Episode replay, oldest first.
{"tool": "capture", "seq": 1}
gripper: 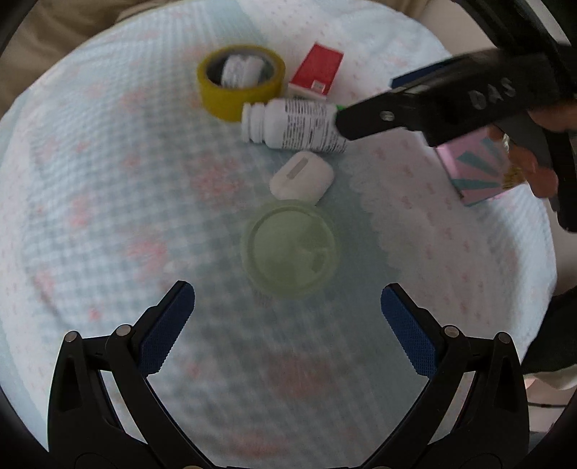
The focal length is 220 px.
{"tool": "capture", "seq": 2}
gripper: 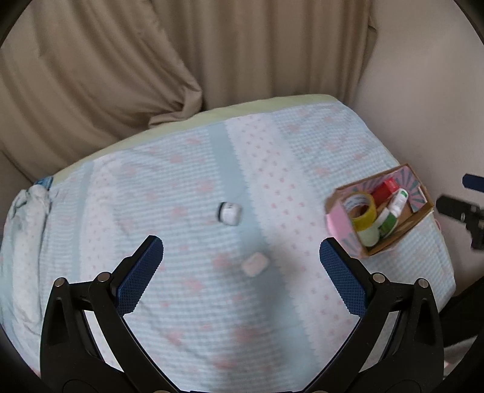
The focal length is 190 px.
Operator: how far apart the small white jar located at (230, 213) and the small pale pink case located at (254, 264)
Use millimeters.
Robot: ~132 mm
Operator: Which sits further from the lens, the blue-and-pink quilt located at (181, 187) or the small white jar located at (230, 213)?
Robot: the blue-and-pink quilt
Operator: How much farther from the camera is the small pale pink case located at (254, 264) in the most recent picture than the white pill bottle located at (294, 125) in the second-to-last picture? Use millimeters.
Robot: 225 mm
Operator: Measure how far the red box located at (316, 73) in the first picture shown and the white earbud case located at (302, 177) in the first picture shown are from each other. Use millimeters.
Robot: ~119 mm
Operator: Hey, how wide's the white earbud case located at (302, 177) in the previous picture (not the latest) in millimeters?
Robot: ~41 mm
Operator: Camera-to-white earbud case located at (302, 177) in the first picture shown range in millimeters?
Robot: ~178 mm
